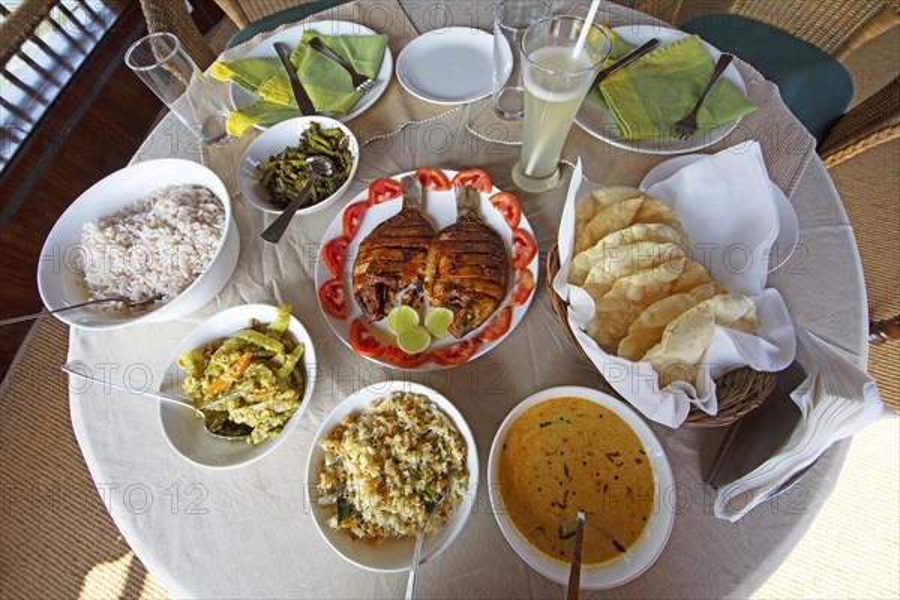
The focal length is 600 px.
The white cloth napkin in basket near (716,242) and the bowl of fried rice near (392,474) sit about 17.1 in from each other.
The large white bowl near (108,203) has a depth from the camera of 29.9 in.
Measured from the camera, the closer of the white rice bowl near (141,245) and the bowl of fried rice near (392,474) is the bowl of fried rice.
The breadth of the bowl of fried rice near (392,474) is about 7.5 in.
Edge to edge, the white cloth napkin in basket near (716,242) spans 12.2 in.
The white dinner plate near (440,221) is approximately 10.1 in in width.
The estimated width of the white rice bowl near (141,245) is 9.9 in.
